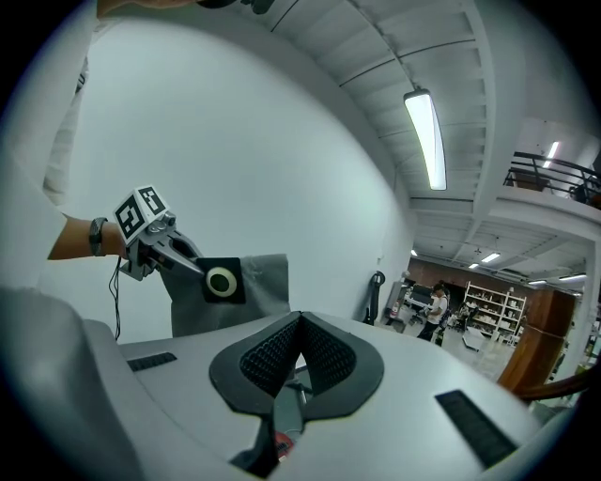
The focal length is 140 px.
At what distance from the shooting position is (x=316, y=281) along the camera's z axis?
0.996 meters

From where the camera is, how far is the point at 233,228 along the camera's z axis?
604 millimetres

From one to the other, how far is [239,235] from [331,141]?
862 mm

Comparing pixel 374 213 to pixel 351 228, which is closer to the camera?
pixel 351 228

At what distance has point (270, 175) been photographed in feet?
2.169

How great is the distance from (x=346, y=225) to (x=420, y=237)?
14.348ft

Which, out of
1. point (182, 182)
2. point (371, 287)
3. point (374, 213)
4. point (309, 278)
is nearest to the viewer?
point (182, 182)

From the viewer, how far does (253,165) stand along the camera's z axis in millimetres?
600

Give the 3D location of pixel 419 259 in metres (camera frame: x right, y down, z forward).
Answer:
(5.627, 0.871, 5.690)

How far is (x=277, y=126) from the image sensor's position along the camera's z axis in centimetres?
62.1

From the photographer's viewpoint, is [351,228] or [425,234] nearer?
[351,228]

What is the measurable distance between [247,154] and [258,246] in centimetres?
44.7

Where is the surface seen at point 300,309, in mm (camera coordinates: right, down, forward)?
(-19, 480, 946)

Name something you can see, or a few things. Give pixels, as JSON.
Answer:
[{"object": "bag", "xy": [256, 283]}, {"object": "pale ring", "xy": [223, 283]}]

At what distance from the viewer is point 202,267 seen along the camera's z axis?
8.29 inches

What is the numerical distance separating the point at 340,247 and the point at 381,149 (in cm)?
123.6

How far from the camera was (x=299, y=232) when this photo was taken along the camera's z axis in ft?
2.716

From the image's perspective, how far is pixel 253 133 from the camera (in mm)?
562
